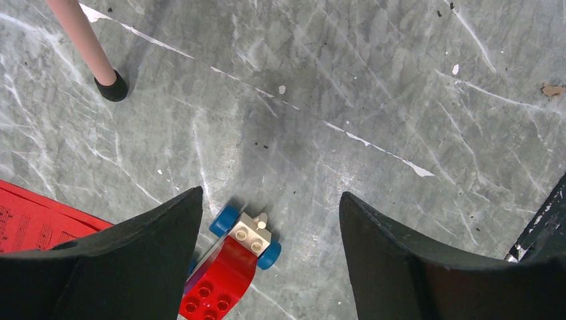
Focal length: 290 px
(1) Is the pink pole near column 71, row 21 at a distance of less than 0.32 metres from the tips of the gripper fingers? Reply YES or NO.
Solution: YES
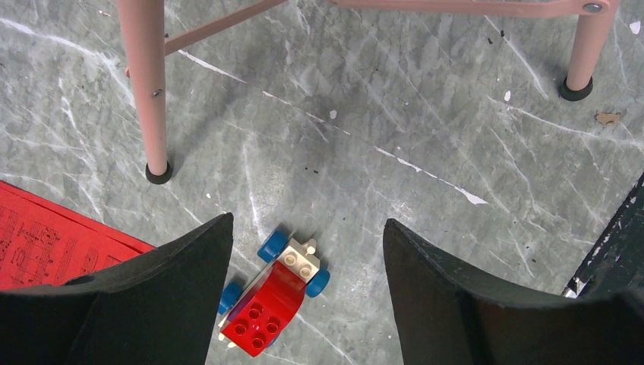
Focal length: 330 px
(2) Is the pink pole near column 593, row 26 at a distance of less than 0.1 metres from the tips of the gripper fingers? Reply YES or NO.
Solution: NO
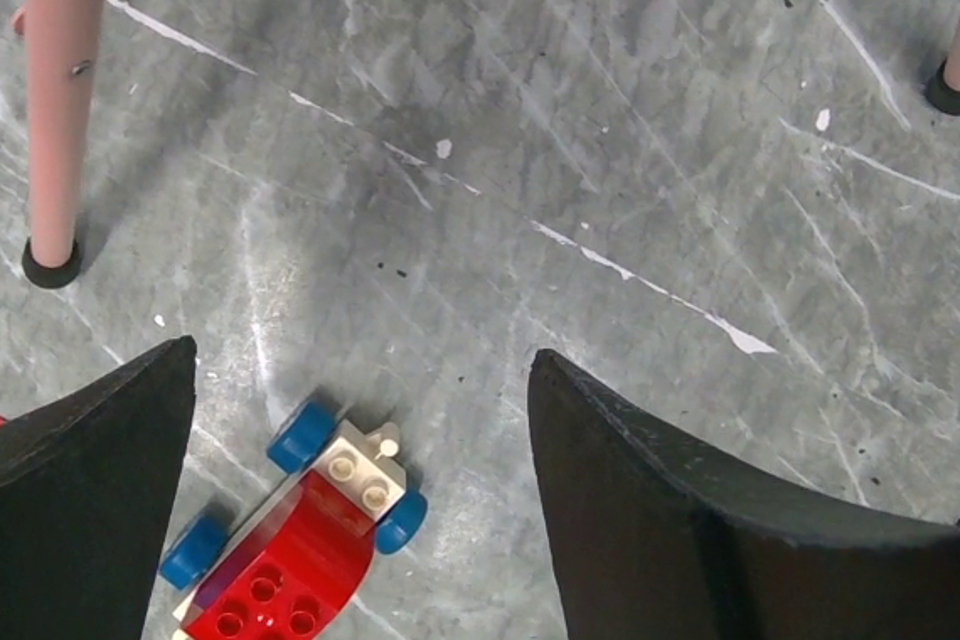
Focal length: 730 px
(3) Is the pink pole near column 68, row 42 at a distance of less than 0.06 metres from the tips of the gripper fingers? Reply YES or NO.
Solution: NO
